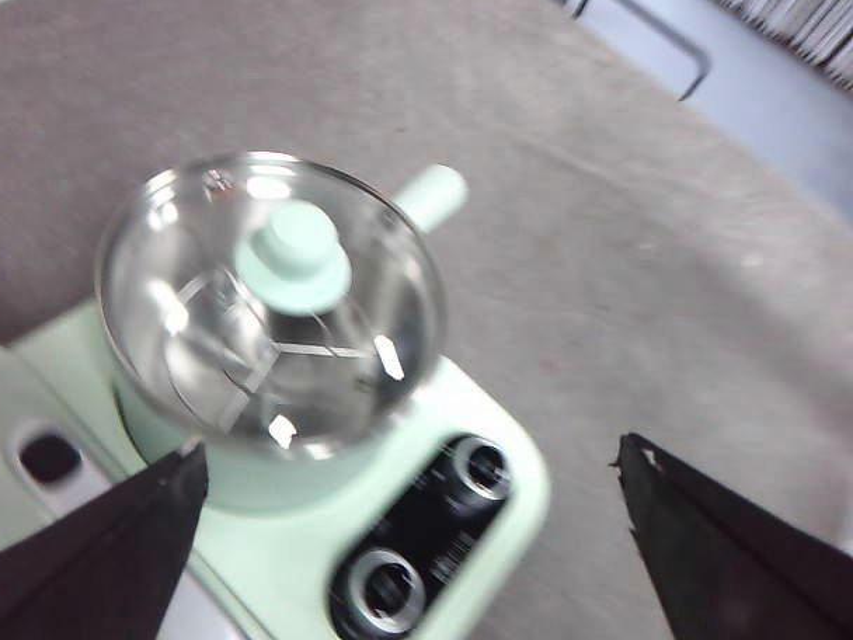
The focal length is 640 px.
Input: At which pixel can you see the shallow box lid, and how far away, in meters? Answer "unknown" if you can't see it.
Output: unknown
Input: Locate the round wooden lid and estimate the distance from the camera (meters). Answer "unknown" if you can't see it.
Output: unknown
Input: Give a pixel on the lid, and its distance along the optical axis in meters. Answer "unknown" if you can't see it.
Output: (271, 305), 0.269 m
